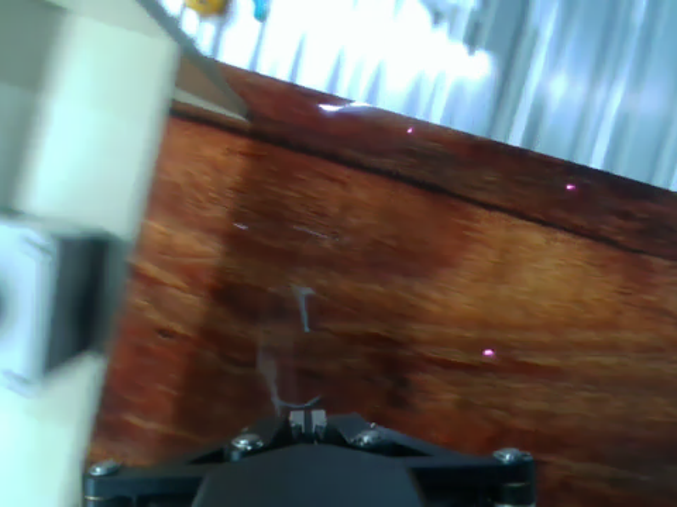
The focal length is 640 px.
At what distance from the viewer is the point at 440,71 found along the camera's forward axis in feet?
1.998

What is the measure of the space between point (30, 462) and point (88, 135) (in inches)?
7.43

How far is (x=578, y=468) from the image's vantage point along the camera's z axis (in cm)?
62.0

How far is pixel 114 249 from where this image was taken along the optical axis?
14.04 inches

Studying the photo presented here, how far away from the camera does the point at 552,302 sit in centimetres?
61.4

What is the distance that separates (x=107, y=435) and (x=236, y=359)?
0.480 ft

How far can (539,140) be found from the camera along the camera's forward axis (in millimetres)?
611

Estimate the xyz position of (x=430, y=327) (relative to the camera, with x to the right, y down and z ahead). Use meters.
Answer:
(0.088, 0.071, 0.614)

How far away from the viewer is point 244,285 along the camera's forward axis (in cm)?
61.3

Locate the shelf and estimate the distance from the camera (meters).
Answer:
(20,97), 0.352 meters

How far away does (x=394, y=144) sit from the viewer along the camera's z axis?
609 mm

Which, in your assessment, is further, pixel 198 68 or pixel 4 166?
pixel 198 68

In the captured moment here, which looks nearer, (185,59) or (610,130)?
(185,59)

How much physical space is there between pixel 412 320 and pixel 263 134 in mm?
229

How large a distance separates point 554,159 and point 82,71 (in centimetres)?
43.3

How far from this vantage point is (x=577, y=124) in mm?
611

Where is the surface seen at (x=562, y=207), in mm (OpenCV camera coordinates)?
(212, -43, 611)

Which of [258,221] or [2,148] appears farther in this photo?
[258,221]
